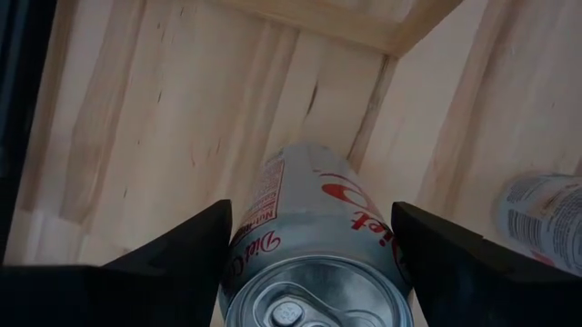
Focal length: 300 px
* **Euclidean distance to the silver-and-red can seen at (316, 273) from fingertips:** 2.9 centimetres
